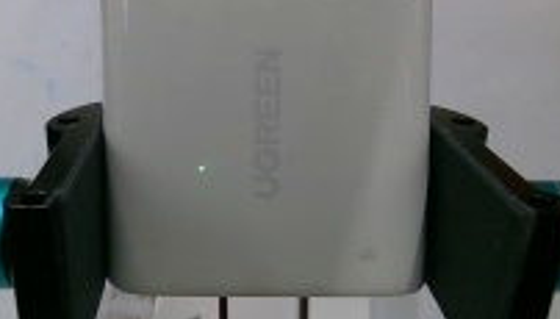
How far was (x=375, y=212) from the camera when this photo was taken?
87 millimetres

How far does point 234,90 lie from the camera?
8.5 centimetres

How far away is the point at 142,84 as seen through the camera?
8.4cm

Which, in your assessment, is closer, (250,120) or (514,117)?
(250,120)

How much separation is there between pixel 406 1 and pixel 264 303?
0.593ft

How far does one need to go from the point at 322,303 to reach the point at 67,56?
0.200m

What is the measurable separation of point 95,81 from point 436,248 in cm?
26.9

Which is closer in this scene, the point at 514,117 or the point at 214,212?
the point at 214,212

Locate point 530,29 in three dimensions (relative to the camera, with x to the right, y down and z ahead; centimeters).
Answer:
(13.4, -7.1, 34.1)

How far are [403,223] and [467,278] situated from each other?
1.1 centimetres

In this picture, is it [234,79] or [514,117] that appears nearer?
[234,79]

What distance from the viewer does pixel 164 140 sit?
0.277 feet

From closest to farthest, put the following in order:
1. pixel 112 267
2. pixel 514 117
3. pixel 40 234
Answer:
pixel 40 234 → pixel 112 267 → pixel 514 117

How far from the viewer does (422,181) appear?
0.293ft

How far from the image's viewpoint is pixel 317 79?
0.085 metres

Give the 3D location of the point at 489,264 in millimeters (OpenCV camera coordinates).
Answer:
(25, 13, 78)

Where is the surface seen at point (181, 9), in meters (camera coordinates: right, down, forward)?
(-0.014, -0.021, 0.083)

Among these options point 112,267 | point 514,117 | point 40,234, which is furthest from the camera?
point 514,117

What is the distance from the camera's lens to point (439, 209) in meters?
0.090

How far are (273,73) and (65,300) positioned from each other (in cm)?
4.1

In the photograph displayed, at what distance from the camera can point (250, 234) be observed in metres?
0.086

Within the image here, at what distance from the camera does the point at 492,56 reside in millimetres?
332
